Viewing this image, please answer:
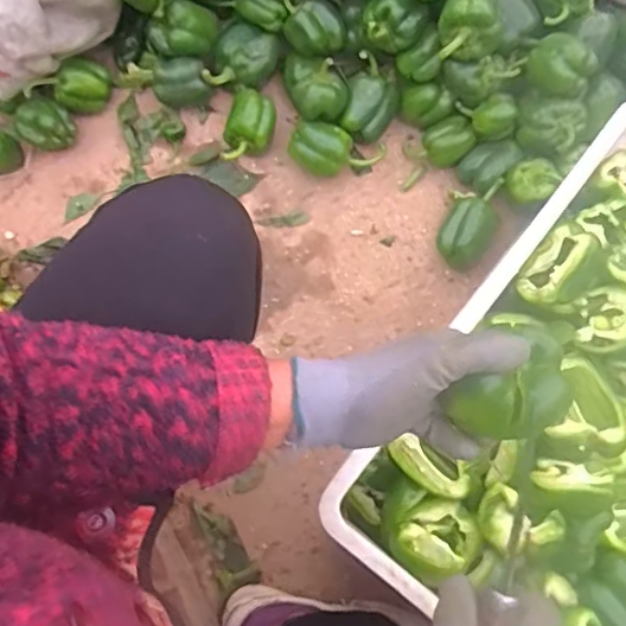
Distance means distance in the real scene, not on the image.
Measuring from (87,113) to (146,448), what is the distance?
0.71m

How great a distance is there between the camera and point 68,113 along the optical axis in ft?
3.05

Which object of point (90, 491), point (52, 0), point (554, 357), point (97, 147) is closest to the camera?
point (90, 491)

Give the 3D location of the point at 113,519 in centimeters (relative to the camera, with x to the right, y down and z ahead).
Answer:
(-13.2, 13.6, 44.2)

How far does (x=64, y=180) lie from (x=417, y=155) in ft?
1.62

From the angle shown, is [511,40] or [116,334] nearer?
[116,334]

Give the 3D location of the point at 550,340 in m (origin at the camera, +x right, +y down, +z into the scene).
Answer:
(0.237, 0.028, 0.668)

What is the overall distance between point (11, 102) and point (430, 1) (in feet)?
1.87

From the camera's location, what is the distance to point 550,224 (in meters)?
0.66

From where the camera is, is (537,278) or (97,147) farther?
(97,147)

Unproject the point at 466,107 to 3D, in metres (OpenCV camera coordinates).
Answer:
(0.207, -0.277, 0.904)

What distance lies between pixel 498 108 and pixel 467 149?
6.5 centimetres

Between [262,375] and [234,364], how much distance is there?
0.02 meters

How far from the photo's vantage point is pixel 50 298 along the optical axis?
458 mm

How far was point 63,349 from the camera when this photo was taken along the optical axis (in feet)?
1.23

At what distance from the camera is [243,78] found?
36.69 inches

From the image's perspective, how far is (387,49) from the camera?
0.88 metres

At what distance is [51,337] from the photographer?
38.0 centimetres

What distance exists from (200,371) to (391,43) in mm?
630

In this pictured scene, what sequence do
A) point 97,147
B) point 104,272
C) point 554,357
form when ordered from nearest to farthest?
point 104,272
point 554,357
point 97,147

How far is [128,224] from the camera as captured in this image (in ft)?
1.52

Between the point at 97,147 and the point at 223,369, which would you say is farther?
the point at 97,147

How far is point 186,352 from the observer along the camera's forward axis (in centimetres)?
40.7
